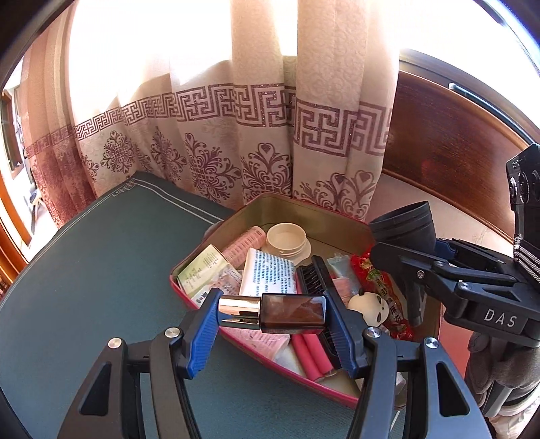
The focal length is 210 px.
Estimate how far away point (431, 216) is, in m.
0.109
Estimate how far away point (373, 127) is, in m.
0.151
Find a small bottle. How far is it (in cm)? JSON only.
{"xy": [269, 313], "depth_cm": 10.1}
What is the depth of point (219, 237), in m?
0.234
